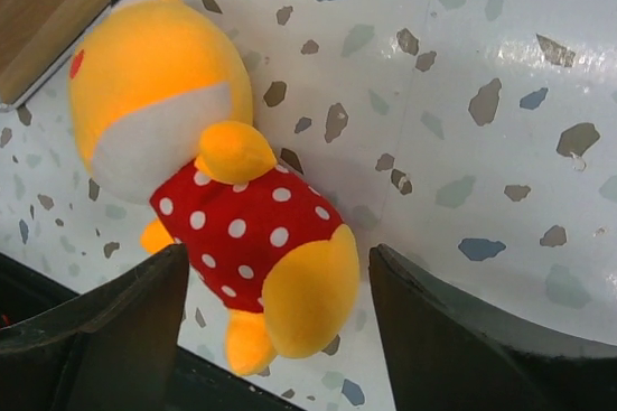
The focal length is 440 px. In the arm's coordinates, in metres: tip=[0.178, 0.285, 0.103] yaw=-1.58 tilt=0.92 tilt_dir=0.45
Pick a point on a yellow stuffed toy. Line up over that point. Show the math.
Yellow stuffed toy: at (168, 140)
Going straight down, the gripper lands at: (320, 238)
Offset right in the picture ≈ -0.060 m
Offset up in the picture ≈ 0.039 m
Picture right, in the arm's axes = (cos(yaw), sin(yaw)) = (cos(-1.58), sin(-1.58)) = (-0.009, -1.000)
Picture up, in the arm's axes = (-sin(yaw), cos(yaw)) = (1.000, -0.009)
Move = offset right × picture right + offset up × picture up = -0.060 × (-0.009, -1.000) + 0.039 × (1.000, -0.009) = (0.040, 0.060) m
Goal = tip + move = (0.178, 0.285) + (0.040, 0.060) = (0.218, 0.345) m
Length of the move = √(0.040² + 0.060²) = 0.072 m
Lined up to begin with (within 0.02 m)? 0.072 ≥ 0.02, so no
